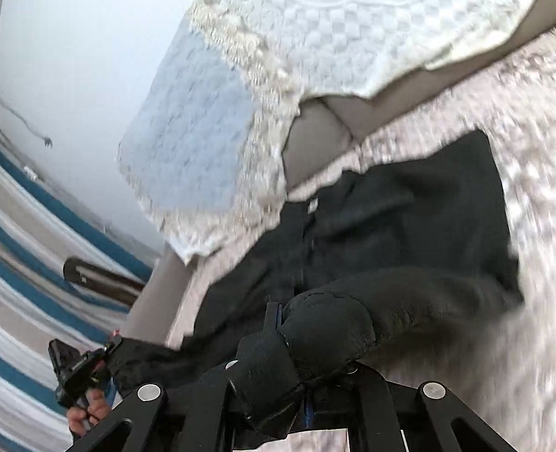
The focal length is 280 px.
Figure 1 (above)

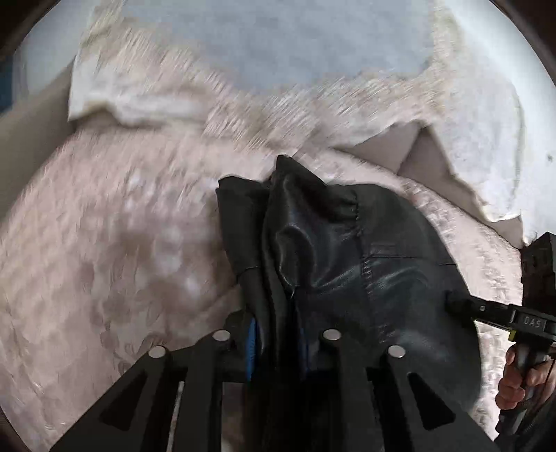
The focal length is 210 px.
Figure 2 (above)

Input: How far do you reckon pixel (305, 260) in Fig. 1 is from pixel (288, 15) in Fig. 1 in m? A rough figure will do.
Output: 0.48 metres.
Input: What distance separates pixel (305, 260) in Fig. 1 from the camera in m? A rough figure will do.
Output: 0.43 metres.
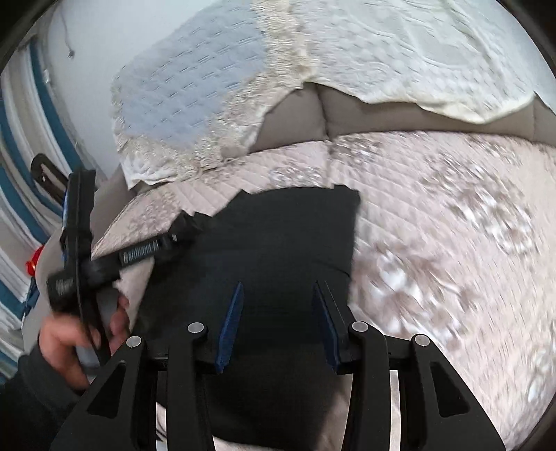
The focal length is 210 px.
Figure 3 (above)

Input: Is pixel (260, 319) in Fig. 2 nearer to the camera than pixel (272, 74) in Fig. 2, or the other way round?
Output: Pixel (260, 319) in Fig. 2.
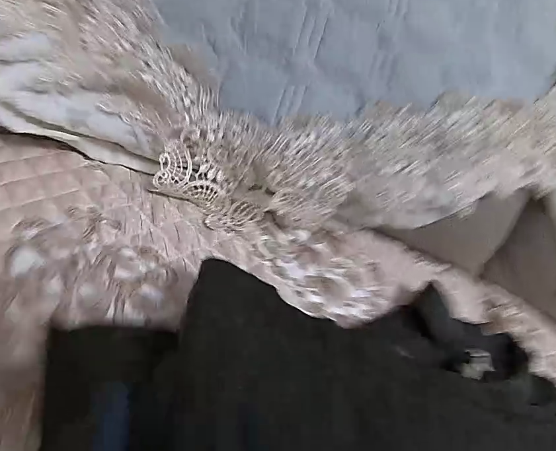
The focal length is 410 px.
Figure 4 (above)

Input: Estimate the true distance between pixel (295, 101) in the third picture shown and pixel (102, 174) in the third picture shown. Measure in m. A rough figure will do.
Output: 1.49 metres.
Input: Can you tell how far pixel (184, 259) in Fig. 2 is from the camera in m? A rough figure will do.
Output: 0.15 metres.
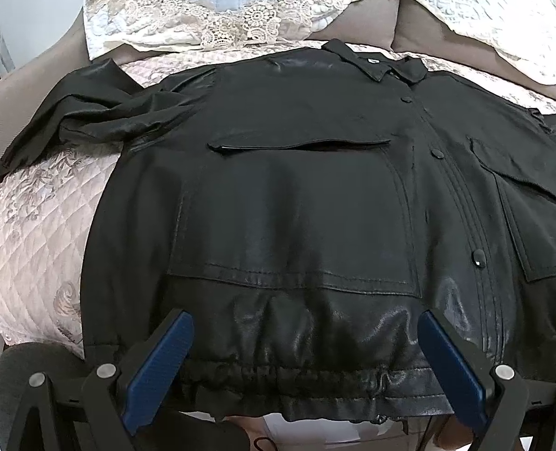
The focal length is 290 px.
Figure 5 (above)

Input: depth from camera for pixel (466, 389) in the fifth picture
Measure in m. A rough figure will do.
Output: 0.06 metres.
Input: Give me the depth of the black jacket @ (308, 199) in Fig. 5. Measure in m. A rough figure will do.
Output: 0.20 metres.
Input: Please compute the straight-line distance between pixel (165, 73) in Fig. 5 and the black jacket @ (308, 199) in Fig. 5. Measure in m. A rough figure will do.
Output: 0.38 metres.
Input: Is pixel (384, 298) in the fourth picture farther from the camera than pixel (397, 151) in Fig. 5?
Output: Yes.
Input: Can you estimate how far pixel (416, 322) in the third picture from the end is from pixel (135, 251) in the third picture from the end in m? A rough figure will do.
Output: 0.24 metres.
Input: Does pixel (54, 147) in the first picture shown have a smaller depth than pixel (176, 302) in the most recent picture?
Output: No.
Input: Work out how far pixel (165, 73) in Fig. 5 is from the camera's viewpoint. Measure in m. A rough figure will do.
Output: 0.40 metres.
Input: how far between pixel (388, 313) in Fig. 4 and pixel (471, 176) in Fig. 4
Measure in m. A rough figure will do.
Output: 0.16 metres.
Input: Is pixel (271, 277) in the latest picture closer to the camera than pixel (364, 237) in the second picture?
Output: No.
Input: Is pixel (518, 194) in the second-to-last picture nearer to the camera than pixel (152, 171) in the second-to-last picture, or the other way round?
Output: Pixel (152, 171) in the second-to-last picture.
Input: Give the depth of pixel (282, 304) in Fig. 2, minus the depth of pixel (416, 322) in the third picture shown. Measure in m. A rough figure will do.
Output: -0.04 metres.
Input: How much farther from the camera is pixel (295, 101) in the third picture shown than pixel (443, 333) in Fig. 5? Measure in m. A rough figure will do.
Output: 0.35 metres.
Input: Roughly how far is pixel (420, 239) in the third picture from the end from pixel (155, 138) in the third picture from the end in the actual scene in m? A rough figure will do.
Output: 0.70 metres.
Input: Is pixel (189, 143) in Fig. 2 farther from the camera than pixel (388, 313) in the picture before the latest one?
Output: No.
